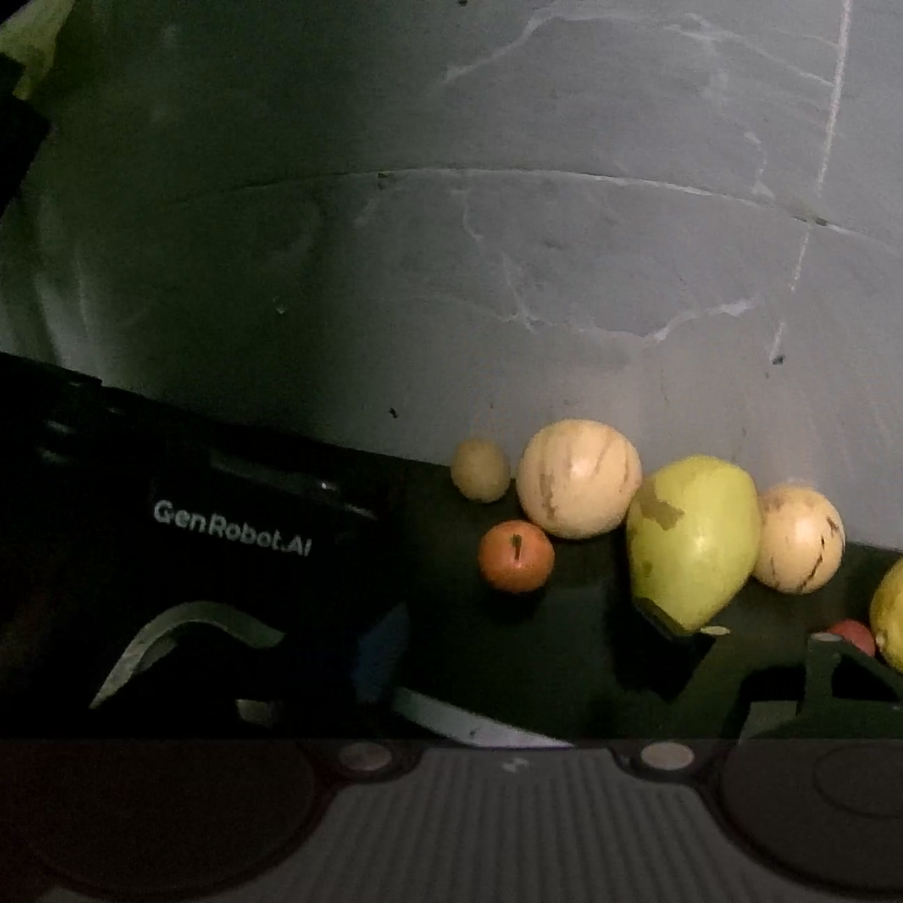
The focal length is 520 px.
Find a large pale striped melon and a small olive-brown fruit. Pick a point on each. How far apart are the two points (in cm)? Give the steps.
Large pale striped melon: pixel (579, 478), depth ≈ 16.5 cm
Small olive-brown fruit: pixel (481, 471), depth ≈ 18.8 cm
Gap in the image plane ≈ 3.3 cm
Depth gap = 18.8 − 16.5 = 2.3 cm
Total distance = √(gap in the image plane² + depth gap²) = √(3.3² + 2.3²) = 4.0 cm
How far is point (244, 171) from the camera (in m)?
0.15
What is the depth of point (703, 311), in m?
0.15
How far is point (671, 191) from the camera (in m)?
0.13
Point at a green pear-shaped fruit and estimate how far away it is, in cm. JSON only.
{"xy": [692, 538], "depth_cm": 14.4}
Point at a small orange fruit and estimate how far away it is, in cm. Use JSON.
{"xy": [515, 556], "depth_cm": 15.9}
